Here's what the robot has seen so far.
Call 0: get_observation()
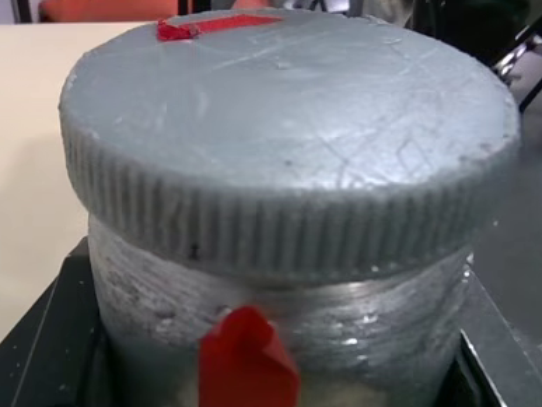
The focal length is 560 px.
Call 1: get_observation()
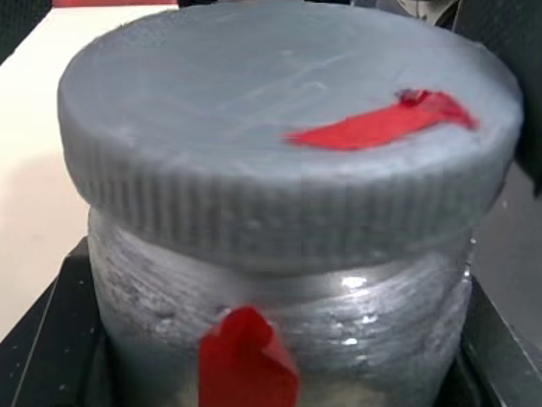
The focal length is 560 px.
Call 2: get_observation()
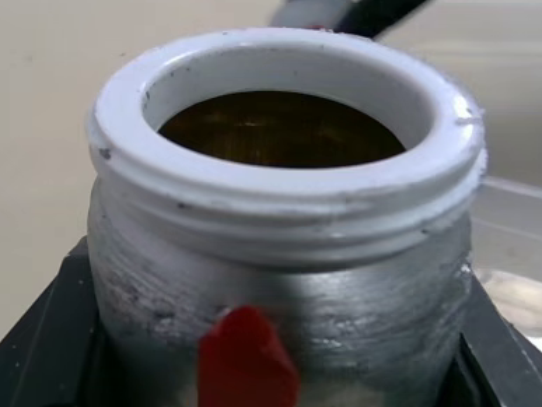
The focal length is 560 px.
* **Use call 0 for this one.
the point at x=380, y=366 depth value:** 6 centimetres
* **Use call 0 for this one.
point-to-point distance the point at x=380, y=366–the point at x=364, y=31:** 4 centimetres
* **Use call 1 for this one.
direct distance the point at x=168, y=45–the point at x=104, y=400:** 4 centimetres
